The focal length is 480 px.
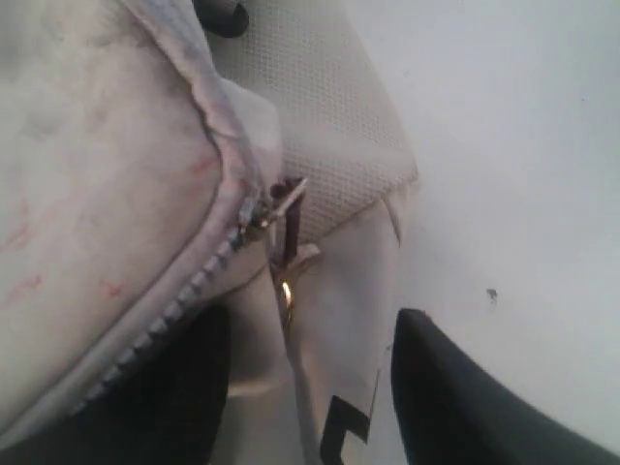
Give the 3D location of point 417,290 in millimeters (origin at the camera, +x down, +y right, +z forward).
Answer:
(30, 41, 178)

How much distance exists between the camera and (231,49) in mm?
161

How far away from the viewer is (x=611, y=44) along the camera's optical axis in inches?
9.66

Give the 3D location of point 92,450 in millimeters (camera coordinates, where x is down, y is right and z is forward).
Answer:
(30, -27, 61)

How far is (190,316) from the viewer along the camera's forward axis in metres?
0.098

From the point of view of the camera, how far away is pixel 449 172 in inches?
7.84

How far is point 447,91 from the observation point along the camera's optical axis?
0.214 metres

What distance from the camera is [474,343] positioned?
17.4cm

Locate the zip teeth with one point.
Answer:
[183, 291]

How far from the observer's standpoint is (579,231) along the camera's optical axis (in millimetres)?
200

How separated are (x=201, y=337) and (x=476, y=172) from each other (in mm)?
146

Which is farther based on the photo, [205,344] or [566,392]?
[566,392]

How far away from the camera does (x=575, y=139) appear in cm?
21.7

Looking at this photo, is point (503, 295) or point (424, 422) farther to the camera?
point (503, 295)

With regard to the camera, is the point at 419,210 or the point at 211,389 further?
the point at 419,210

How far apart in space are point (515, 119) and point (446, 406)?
0.166 metres

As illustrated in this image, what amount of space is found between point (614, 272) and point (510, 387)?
7.0 centimetres

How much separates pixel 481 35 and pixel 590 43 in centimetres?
6.0
